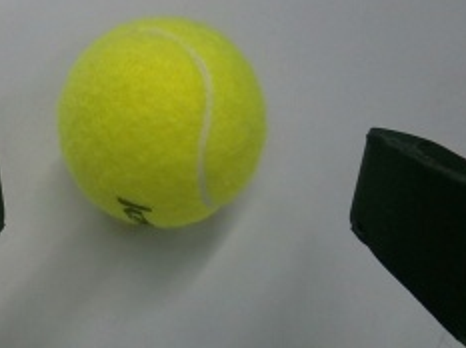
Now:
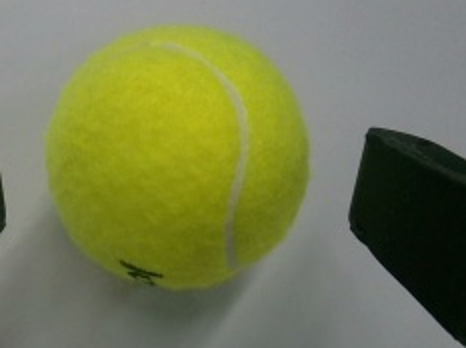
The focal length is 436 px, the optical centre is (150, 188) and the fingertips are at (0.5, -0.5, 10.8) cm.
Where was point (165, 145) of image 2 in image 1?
[149, 101]
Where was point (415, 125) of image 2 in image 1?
[371, 111]
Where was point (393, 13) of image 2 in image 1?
[351, 14]
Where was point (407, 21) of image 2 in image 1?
[363, 20]
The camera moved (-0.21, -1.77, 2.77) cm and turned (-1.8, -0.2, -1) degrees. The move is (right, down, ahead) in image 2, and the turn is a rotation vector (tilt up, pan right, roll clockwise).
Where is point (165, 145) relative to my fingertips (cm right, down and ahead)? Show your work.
In image 1: (149, 101)
Lens distortion: small
Without the rotation = (149, 101) rotated by (1.8, 0.2, 1) degrees = (152, 87)
Disparity in y = 87 − 145 = -58 px
Pixels from centre = 87 − 188 = -101 px
Depth = (focal length × move down − pixels from centre × move ahead) ÷ disparity = (436 × (-1.77) − (-101) × 2.77) ÷ (-58) = (-771.72 − (-279.77)) ÷ (-58) = -491.95 ÷ (-58) = 8.5 cm
Right of the camera = (x − centre x) × depth ÷ focal length = (165 − 150) × 8.5 ÷ 436 = 0.3 cm
Down from the camera = (y − centre y) × depth ÷ focal length = (145 − 188) × 8.5 ÷ 436 = -0.8 cm
From the fingertips = (right, down, depth) − fingertips = (0.3, -0.8, 8.5) − (0.5, -0.5, 10.8) = (-0.2, -0.3, -2.3) cm
Is that point where the fingertips would close? maybe
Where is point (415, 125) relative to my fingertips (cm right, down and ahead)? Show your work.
In image 1: (371, 111)
Lens distortion: small
Without the rotation = (371, 111) rotated by (1.8, 0.2, 1) degrees = (376, 101)
Disparity in x = 376 − 415 = -39 px
Pixels from centre = 376 − 150 = 226 px
Depth = (focal length × move right − pixels from centre × move ahead) ÷ disparity = (436 × (-0.21) − 226 × 2.77) ÷ (-39) = (-91.56 − 626.02) ÷ (-39) = -717.58 ÷ (-39) = 18.4 cm
Right of the camera = (x − centre x) × depth ÷ focal length = (415 − 150) × 18.4 ÷ 436 = 11.2 cm
Down from the camera = (y − centre y) × depth ÷ focal length = (125 − 188) × 18.4 ÷ 436 = -2.7 cm
From the fingertips = (right, down, depth) − fingertips = (11.2, -2.7, 18.4) − (0.5, -0.5, 10.8) = (10.7, -2.2, 7.6) cm
Is that point where the fingertips would close? no
